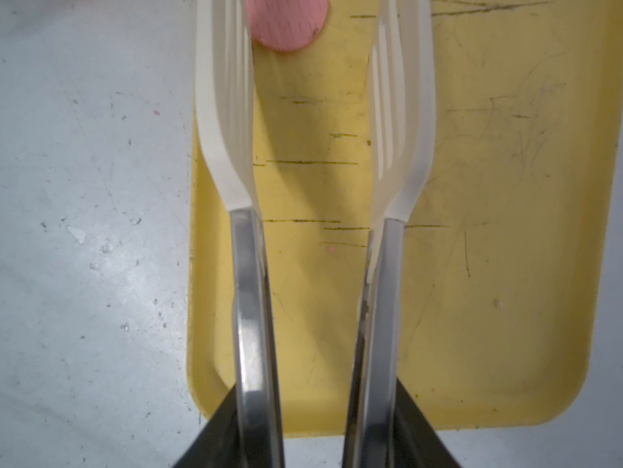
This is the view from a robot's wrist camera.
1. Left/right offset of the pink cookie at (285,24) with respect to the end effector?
Left: 1.6 cm
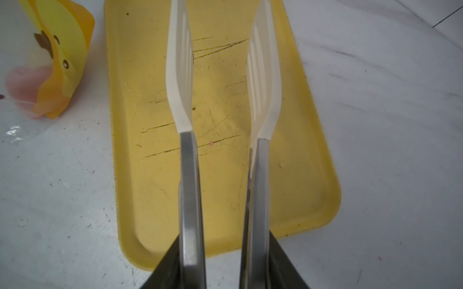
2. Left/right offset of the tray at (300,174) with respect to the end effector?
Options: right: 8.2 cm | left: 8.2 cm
right: 8.2 cm
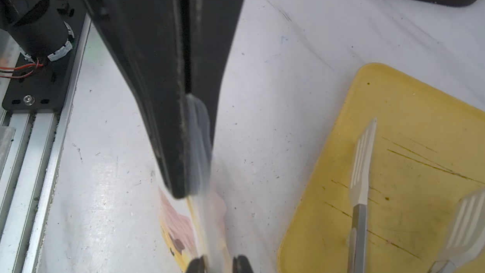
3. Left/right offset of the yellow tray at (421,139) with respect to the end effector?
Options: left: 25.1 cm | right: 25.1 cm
right: 25.1 cm
